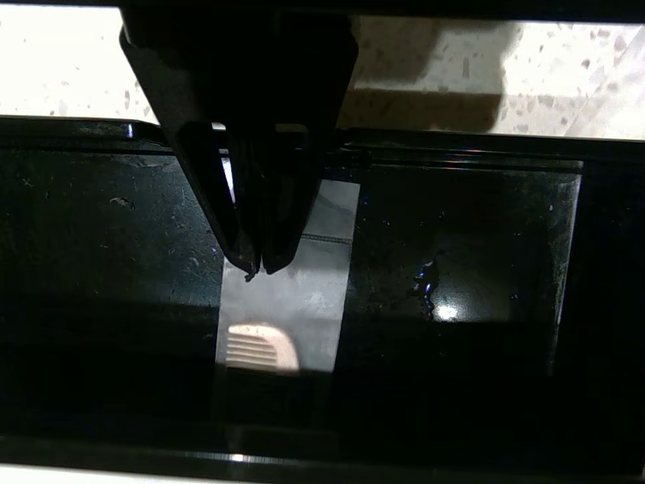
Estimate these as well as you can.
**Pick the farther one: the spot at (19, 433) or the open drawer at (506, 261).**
the open drawer at (506, 261)

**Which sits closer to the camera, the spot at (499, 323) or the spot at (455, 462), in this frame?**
the spot at (455, 462)

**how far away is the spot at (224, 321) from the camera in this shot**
13.4 cm

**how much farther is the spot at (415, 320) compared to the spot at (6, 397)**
4.3 cm

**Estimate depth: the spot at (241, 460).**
9.1 cm

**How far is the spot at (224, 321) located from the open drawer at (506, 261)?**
9.4 cm

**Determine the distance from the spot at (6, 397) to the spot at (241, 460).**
6.7 cm

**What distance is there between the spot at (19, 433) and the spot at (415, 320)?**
11.5 cm

